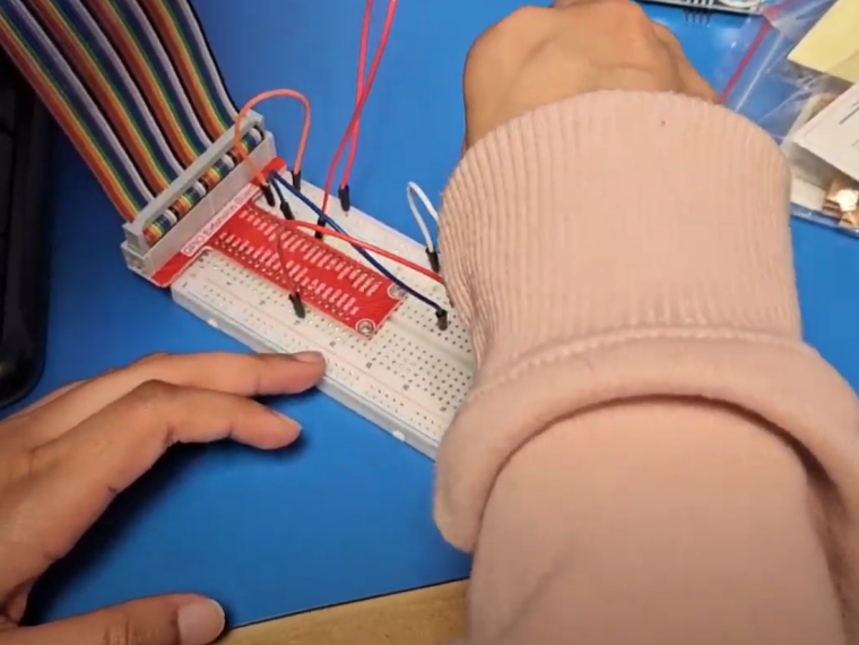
The estimated distance from the red breakout board @ (x=302, y=260) to the ribbed cuff @ (x=609, y=273) is sixteen centimetres.
The ribbed cuff @ (x=609, y=273) appears at a camera distance of thirty-seven centimetres.
The difference in camera distance, the red breakout board @ (x=302, y=260) minus the spot at pixel (x=518, y=153), is twelve centimetres.
Going straight from the spot at pixel (x=14, y=241) to the spot at pixel (x=421, y=188) covers thirteen centimetres.
The estimated depth of the spot at pixel (x=14, y=241) from the camera is fifty centimetres.
